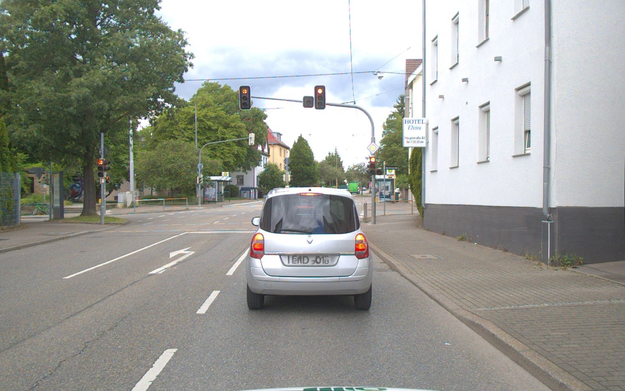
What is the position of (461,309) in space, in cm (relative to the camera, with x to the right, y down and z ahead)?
(187, 144, 682)

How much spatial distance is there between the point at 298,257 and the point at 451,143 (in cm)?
1110

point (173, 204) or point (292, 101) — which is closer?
point (292, 101)

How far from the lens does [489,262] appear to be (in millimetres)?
10637

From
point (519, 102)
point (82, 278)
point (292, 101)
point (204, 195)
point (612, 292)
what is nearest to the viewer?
point (612, 292)

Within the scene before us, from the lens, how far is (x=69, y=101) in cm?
2347

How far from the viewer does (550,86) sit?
10034 millimetres

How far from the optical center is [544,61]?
10.5 meters

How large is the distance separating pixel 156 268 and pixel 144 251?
11.8ft

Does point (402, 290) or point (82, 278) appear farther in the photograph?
point (82, 278)

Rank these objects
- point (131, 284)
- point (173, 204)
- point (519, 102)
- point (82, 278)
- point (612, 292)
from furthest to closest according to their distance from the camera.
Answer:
point (173, 204) > point (519, 102) > point (82, 278) > point (131, 284) > point (612, 292)

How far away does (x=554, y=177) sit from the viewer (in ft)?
33.1

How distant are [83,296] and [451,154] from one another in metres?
11.7

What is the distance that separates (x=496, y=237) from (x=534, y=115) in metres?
3.24

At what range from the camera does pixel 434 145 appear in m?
18.6

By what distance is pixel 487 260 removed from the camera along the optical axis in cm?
1090

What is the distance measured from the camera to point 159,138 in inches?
2595

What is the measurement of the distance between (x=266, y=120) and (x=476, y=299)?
67961 mm

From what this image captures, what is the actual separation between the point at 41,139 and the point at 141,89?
17.5 feet

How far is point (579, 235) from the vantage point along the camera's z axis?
9876 mm

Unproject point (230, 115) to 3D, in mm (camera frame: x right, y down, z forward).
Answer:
(-11581, -9733, 69757)

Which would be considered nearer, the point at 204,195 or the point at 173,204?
the point at 173,204

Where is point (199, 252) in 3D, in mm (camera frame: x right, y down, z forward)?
(-3019, 1460, 13449)
